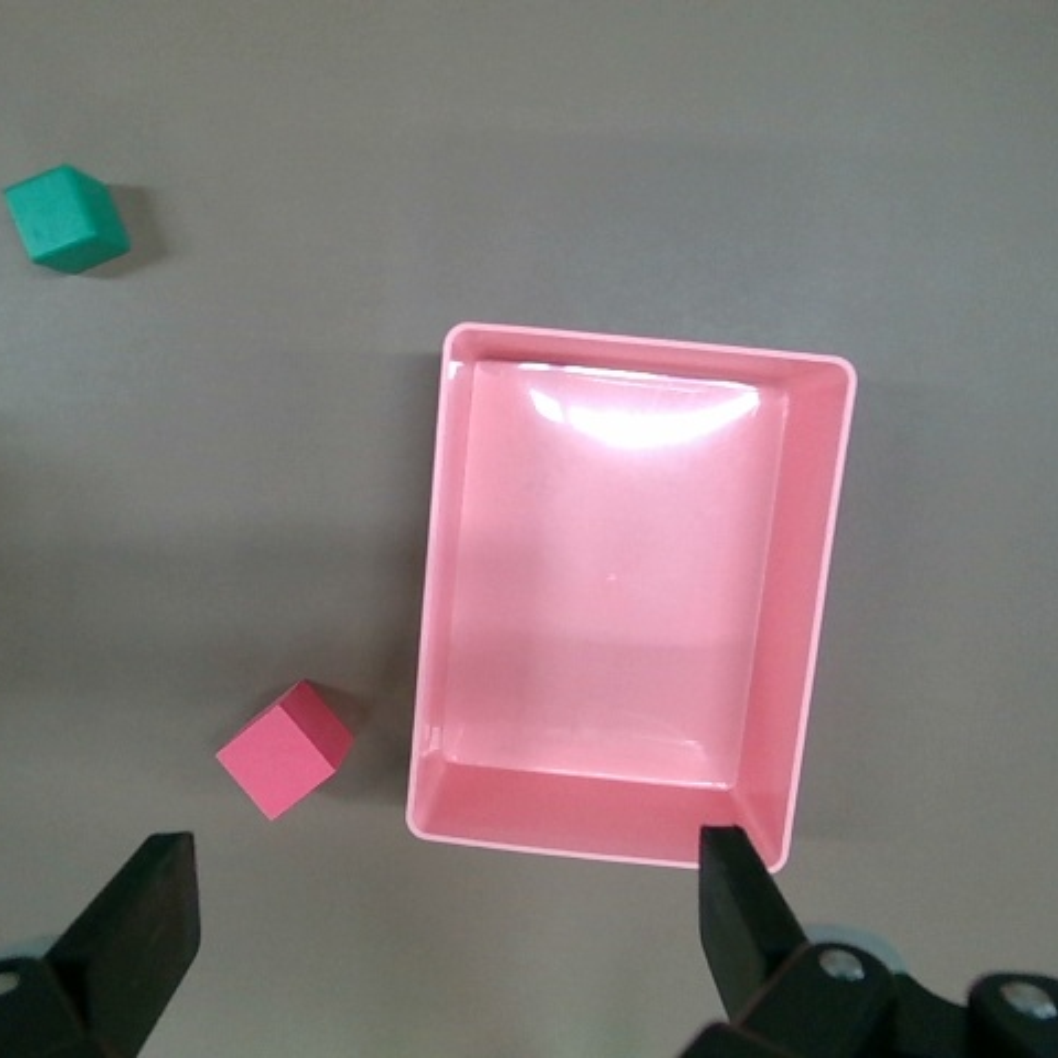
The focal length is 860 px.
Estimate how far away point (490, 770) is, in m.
0.63
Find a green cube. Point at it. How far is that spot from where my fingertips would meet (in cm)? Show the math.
Where the fingertips would meet: at (449, 843), depth ~ 16.4 cm
Green cube: at (71, 230), depth ~ 54.7 cm
Ahead = object depth - fingertip depth = 54.7 - 16.4 = 38.3 cm
Right of the fingertips ~ -27.0 cm
Down from the fingertips ~ -25.5 cm
Straight-line distance = sqrt(ahead**2 + right**2 + down**2) = sqrt(38.3**2 + (-27.0)**2 + (-25.5)**2) = 53.3 cm
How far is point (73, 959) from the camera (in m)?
0.11
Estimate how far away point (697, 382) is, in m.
0.59
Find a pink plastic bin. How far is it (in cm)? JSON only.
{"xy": [635, 490], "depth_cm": 59.9}
